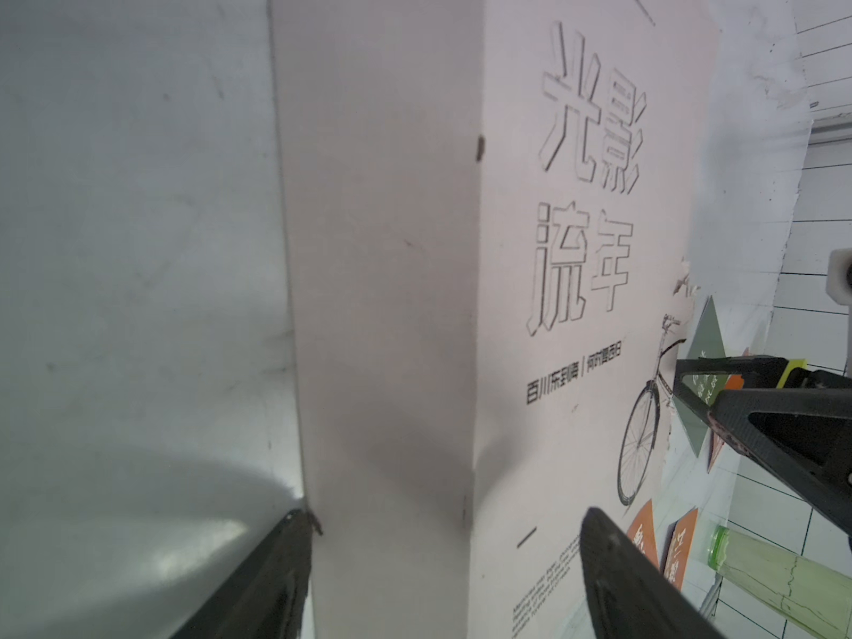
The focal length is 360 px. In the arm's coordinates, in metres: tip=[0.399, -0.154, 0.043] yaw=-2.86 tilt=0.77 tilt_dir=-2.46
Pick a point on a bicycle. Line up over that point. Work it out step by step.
Bicycle: pixel (633, 460)
Where the gripper would land: (437, 523)
Gap right in the picture ≈ 0.133 m
Gap up in the picture ≈ -0.034 m (as if seen from straight overhead; perspective puts the point's pixel above the landing spot)
Picture right, in the arm's axes = (cos(yaw), sin(yaw)) = (cos(-2.86), sin(-2.86)) = (-0.961, -0.278)
Picture up, in the arm's axes = (-sin(yaw), cos(yaw)) = (0.278, -0.961)
Move = gap right × picture right + gap up × picture up = 0.133 × (-0.961, -0.278) + (-0.034) × (0.278, -0.961) = (-0.137, -0.004) m
Target = tip + move = (0.399, -0.154) + (-0.137, -0.004) = (0.262, -0.158) m
Length of the move = √((-0.137)² + (-0.004)²) = 0.137 m
Lined up to begin with (within 0.02 m)? 0.137 ≥ 0.02, so no
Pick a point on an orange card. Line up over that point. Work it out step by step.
Orange card: pixel (680, 544)
Where the gripper would land: (437, 523)
Gap right in the picture ≈ 0.366 m
Gap up in the picture ≈ -0.231 m
Picture right, in the arm's axes = (cos(yaw), sin(yaw)) = (cos(-2.86), sin(-2.86)) = (-0.961, -0.278)
Picture up, in the arm's axes = (-sin(yaw), cos(yaw)) = (0.278, -0.961)
Move = gap right × picture right + gap up × picture up = 0.366 × (-0.961, -0.278) + (-0.231) × (0.278, -0.961) = (-0.416, 0.120) m
Target = tip + move = (0.399, -0.154) + (-0.416, 0.120) = (-0.017, -0.034) m
Length of the move = √((-0.416)² + 0.120²) = 0.433 m
Lined up to begin with (within 0.02 m)? 0.433 ≥ 0.02, so no
